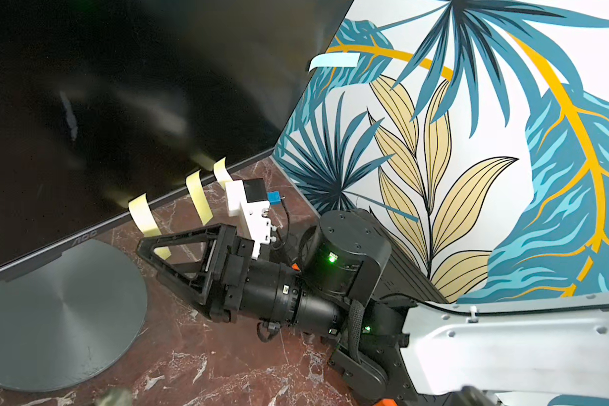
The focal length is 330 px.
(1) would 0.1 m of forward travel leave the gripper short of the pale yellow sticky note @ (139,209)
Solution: Yes
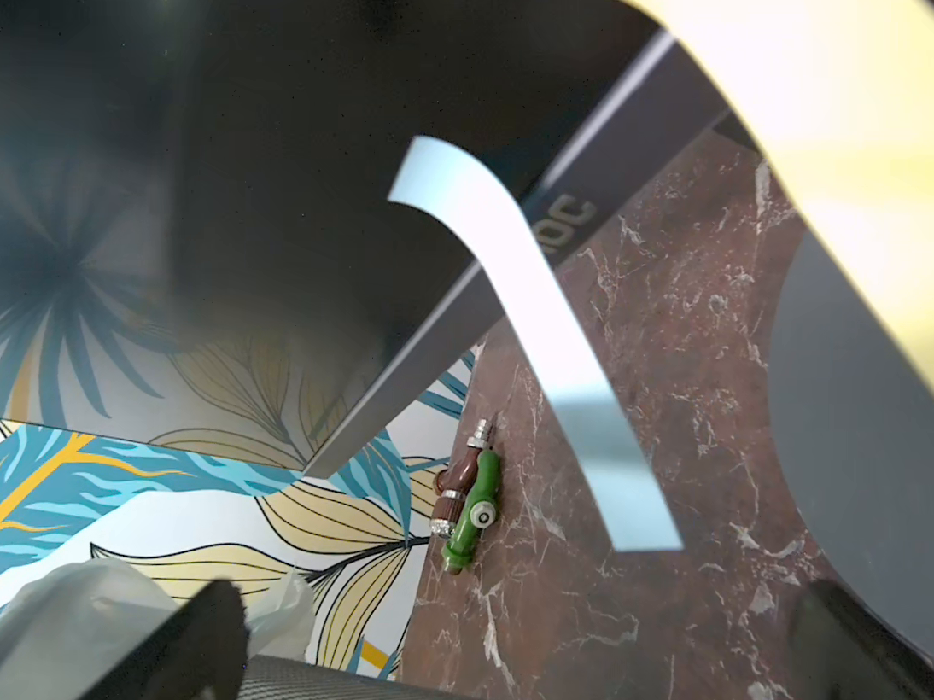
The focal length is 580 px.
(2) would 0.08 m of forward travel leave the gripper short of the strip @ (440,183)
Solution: No
